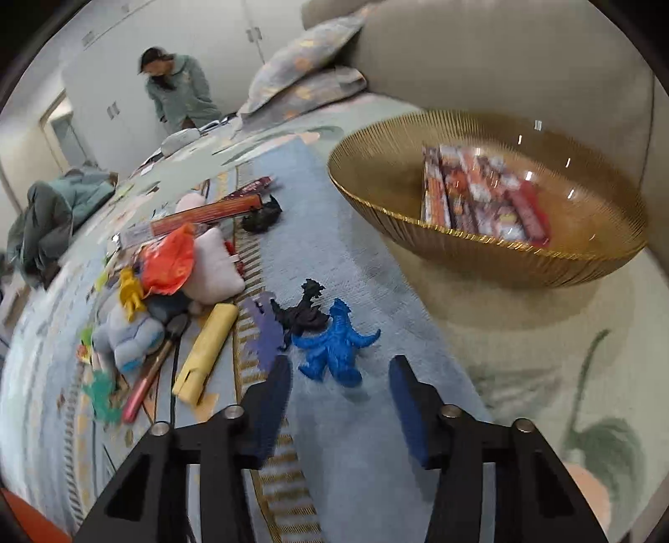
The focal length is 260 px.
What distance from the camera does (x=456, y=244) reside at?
96 mm

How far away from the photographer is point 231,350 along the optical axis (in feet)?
0.542

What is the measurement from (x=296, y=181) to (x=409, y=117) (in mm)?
159

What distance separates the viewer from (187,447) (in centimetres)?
6.2

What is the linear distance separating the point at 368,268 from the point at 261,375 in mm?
103

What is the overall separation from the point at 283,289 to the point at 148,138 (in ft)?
7.316

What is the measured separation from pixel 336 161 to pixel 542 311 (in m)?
0.188

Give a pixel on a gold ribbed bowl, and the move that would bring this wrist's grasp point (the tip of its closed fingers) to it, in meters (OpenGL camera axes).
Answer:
[494, 255], offset (0.062, 0.052, 0.041)

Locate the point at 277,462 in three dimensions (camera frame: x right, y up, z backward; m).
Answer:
(-0.032, -0.090, -0.114)

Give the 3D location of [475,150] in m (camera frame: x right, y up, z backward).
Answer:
(0.147, 0.153, -0.213)

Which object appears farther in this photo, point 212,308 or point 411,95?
point 411,95

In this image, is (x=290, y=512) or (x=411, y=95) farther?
(x=411, y=95)

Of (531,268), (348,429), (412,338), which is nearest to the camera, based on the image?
(531,268)

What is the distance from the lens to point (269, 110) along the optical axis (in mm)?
555

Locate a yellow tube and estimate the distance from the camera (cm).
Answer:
[207, 351], 15.8 cm

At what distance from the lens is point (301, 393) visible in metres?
0.137

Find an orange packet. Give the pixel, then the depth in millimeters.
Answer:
(167,263), 161 millimeters

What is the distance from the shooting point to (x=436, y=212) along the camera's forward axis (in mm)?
164

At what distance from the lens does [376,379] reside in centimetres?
13.4

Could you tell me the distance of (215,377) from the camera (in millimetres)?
154

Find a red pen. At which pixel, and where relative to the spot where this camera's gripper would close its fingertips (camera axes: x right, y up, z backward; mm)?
(144,384), offset (-156, -37, -28)
